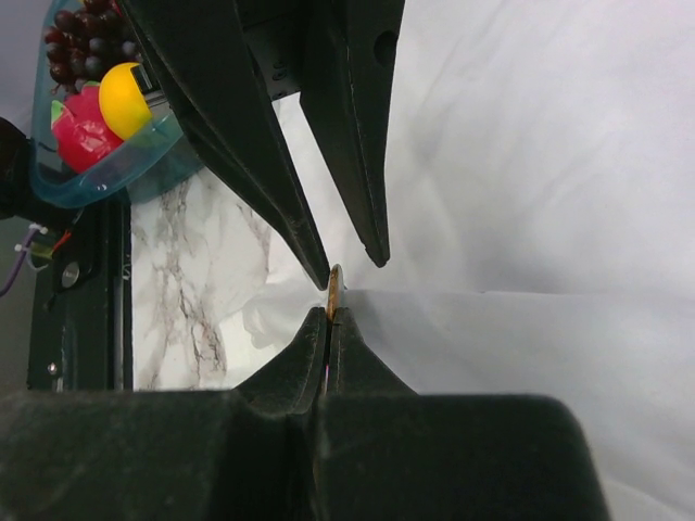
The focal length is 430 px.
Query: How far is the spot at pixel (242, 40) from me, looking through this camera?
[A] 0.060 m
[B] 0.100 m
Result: B
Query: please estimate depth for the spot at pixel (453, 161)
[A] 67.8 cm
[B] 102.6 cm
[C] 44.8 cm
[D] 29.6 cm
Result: D
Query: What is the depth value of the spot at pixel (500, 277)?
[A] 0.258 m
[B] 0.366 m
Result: A
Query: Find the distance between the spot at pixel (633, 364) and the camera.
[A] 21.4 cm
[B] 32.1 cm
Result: A
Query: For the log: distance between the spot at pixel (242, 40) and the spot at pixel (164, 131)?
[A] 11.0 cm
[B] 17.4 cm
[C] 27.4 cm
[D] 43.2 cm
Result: C
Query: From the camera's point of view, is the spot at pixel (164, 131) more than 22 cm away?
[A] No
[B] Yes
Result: B
